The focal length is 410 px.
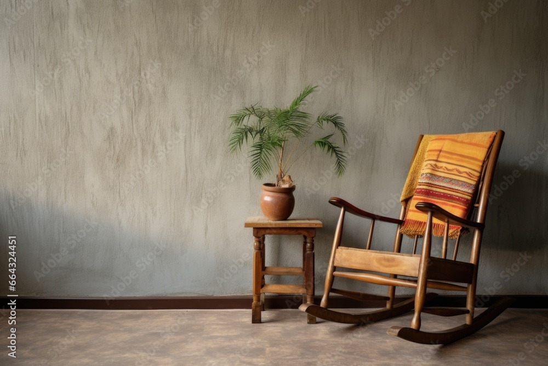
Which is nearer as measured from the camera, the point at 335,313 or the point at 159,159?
the point at 335,313

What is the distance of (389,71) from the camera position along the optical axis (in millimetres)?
2627

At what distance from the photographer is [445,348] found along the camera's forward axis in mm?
1966

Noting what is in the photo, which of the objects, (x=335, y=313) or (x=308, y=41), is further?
(x=308, y=41)

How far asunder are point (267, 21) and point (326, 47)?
41 cm

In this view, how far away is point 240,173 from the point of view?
2.62 metres

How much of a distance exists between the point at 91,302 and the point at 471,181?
2.35 meters

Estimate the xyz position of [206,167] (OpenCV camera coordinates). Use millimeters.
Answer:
(-432, -98, 2607)

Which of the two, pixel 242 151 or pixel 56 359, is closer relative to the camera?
pixel 56 359

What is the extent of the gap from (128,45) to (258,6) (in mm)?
852

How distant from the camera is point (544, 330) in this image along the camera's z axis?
87.4 inches

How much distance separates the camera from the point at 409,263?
1.88m

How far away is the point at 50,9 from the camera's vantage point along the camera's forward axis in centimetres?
253

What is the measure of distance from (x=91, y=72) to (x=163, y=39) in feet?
1.62

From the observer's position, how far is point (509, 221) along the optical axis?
8.78 ft

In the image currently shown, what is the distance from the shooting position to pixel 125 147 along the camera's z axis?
2.58m

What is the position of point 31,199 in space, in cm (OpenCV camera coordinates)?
(-152, 10, 257)

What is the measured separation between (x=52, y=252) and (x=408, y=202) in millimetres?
2233

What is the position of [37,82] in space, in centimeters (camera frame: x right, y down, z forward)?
(-147, -63, 254)

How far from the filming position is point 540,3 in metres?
2.64

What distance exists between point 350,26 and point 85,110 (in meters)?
1.76
